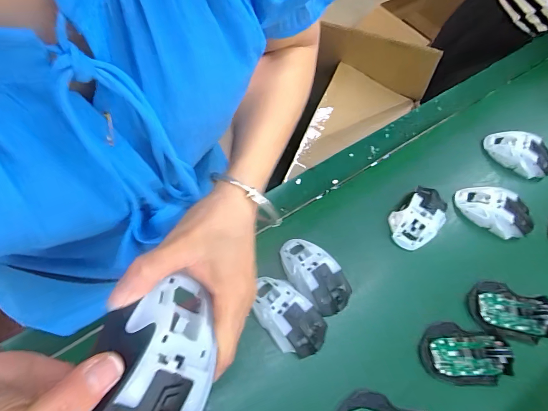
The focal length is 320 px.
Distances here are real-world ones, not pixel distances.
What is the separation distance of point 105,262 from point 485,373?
1.571ft

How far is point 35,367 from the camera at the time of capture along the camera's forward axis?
0.623 feet

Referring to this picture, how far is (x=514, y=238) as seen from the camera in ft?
1.723

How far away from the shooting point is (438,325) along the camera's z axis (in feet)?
1.495

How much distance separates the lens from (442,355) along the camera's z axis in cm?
43.3

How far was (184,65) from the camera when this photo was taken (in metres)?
0.165

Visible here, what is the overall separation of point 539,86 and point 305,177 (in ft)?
2.372

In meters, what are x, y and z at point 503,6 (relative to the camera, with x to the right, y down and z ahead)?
(0.558, -0.487, 0.823)

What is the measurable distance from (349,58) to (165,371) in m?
0.619

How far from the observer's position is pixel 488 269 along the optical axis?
50.6cm

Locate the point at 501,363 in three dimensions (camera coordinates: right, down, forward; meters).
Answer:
(0.288, 0.202, 0.429)

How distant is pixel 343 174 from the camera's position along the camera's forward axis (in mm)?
550

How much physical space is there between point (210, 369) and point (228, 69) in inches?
7.18

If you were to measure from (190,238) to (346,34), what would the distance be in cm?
53.4

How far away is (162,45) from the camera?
154 mm

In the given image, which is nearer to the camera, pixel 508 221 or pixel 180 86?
pixel 180 86

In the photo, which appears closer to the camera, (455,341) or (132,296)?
(132,296)

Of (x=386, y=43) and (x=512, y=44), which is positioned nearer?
(x=386, y=43)

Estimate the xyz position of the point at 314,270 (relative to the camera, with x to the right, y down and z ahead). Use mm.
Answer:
(52, 88, 436)

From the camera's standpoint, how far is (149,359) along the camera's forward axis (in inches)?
6.55

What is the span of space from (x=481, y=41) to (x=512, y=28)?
0.236 ft

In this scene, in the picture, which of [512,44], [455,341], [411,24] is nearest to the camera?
[455,341]

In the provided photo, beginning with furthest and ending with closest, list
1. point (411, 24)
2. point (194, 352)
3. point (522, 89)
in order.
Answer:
point (411, 24) > point (522, 89) > point (194, 352)
